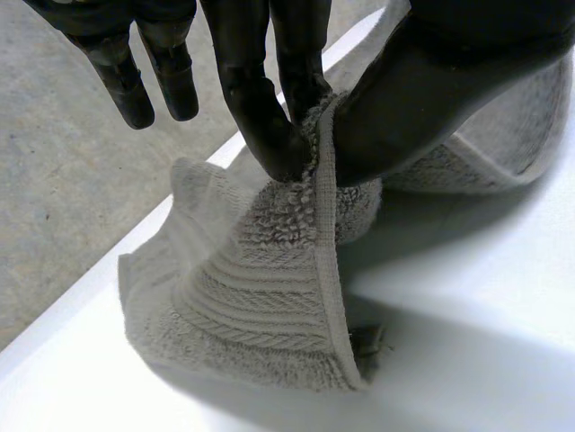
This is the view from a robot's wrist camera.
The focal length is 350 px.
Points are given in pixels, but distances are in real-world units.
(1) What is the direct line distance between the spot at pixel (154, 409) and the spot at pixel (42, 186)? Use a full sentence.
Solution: The actual distance between the spot at pixel (154, 409) and the spot at pixel (42, 186) is close to 46.1 centimeters.
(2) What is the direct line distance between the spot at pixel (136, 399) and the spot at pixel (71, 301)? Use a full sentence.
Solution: The actual distance between the spot at pixel (136, 399) and the spot at pixel (71, 301) is close to 33.1 centimeters.
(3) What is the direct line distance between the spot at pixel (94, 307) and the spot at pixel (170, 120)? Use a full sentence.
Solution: The actual distance between the spot at pixel (94, 307) and the spot at pixel (170, 120) is close to 37.5 centimeters.
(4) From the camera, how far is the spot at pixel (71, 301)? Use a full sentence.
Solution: The estimated depth of the spot at pixel (71, 301) from the camera is 48.1 centimeters.
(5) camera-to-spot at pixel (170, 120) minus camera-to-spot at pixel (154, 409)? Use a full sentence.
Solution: The front-to-back separation from the spot at pixel (154, 409) back to the spot at pixel (170, 120) is 43.5 centimeters.
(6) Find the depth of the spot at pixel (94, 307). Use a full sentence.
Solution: The estimated depth of the spot at pixel (94, 307) from the camera is 38.5 centimeters.
